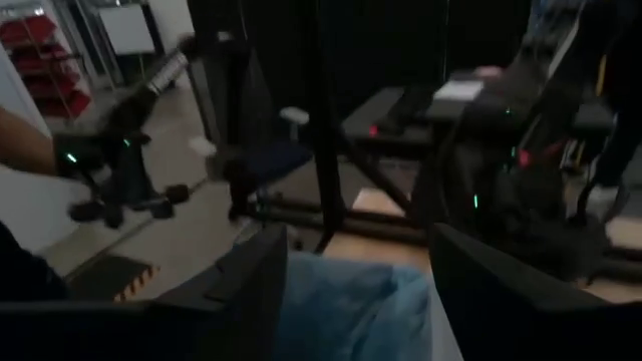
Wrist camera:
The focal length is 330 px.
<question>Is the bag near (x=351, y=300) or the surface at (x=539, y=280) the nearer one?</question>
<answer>The surface at (x=539, y=280)</answer>
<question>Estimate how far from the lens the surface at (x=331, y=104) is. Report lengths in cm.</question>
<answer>About 53.5 centimetres</answer>
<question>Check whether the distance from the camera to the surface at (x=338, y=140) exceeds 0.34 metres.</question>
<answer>Yes</answer>
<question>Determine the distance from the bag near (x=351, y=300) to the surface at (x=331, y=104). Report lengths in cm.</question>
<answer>About 33.9 centimetres</answer>
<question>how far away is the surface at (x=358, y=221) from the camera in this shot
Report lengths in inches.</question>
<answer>About 28.6 inches</answer>
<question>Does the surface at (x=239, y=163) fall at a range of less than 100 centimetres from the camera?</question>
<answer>Yes</answer>
